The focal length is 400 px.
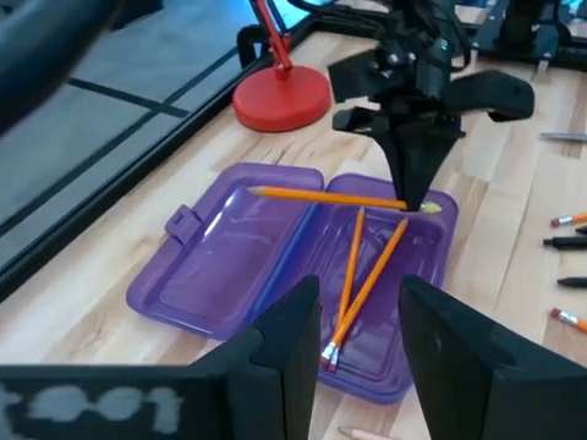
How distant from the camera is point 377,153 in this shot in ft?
1.667

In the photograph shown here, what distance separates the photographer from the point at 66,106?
96.71 inches

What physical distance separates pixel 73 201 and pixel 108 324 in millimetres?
1674

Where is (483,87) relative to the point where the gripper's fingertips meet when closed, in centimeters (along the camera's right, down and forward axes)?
(11.0, -11.0, 15.1)

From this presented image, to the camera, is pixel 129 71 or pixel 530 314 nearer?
pixel 530 314

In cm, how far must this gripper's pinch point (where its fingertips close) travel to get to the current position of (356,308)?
25.6

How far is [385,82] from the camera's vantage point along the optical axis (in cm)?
29.8

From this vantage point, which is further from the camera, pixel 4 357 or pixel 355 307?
pixel 4 357

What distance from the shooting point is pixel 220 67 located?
8.362ft

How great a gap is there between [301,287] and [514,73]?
0.648 meters

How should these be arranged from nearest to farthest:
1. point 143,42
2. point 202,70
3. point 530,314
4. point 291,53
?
1. point 530,314
2. point 291,53
3. point 202,70
4. point 143,42

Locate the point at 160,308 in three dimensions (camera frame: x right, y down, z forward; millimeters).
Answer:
(-127, 86, 392)

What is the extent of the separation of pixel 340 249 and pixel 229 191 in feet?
0.537

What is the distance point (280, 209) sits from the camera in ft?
1.512

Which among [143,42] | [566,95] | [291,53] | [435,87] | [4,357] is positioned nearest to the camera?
[435,87]

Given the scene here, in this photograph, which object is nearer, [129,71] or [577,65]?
[577,65]

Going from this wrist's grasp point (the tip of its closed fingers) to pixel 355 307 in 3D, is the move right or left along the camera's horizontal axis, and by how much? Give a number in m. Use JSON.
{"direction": "right", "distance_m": 0.037}

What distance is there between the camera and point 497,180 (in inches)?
17.59

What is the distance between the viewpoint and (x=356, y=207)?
0.445 m

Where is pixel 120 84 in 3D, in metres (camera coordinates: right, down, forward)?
(-1.070, -0.840, 2.555)

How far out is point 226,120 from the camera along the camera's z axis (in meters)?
0.602

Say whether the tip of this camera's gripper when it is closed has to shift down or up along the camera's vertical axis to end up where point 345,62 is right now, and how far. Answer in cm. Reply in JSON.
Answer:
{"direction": "up", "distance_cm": 14.1}

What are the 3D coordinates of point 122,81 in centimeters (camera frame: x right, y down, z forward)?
(-106.9, -87.4, 258.9)

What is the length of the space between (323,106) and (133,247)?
0.316m

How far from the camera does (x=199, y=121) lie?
594 mm

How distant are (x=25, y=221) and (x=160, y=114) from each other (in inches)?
33.98

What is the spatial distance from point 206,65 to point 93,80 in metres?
0.730
